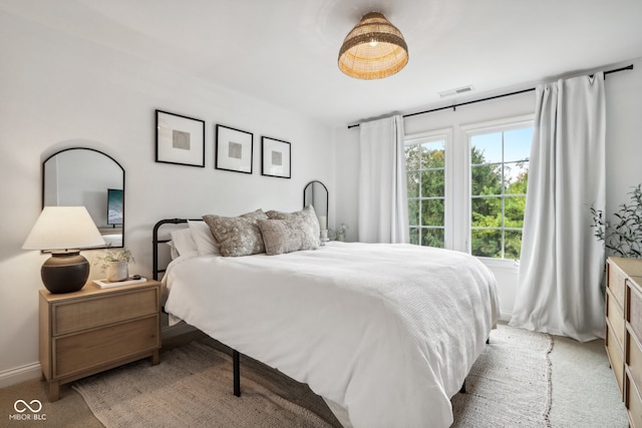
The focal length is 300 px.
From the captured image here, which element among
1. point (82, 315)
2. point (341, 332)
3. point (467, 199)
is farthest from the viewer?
point (467, 199)

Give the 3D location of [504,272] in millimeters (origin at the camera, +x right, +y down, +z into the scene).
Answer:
(2053, 652, 3410)

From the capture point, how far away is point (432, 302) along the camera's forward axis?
153 centimetres

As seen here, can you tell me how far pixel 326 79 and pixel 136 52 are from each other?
1.70 metres

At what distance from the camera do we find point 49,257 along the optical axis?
223 centimetres

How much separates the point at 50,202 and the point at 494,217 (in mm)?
4164

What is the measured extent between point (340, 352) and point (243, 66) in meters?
2.60

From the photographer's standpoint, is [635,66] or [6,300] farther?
[635,66]

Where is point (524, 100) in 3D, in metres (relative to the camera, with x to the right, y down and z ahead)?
(2.18, -1.22, 3.27)

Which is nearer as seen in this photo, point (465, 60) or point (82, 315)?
point (82, 315)

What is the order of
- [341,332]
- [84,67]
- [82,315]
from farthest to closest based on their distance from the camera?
[84,67]
[82,315]
[341,332]

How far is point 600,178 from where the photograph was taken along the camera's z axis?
2768 mm

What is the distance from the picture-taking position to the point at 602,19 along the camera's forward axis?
213cm

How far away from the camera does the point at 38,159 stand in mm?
2182

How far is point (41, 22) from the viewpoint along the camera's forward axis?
2.18 m

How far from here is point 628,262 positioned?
2.06m

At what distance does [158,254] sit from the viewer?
2.79 m

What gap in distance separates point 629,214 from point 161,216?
4.24 m

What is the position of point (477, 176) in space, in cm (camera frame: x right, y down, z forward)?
(187, -44, 361)

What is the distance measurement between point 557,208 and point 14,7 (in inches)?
182

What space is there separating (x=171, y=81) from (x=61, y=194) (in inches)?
54.4

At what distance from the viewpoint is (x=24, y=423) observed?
165 cm
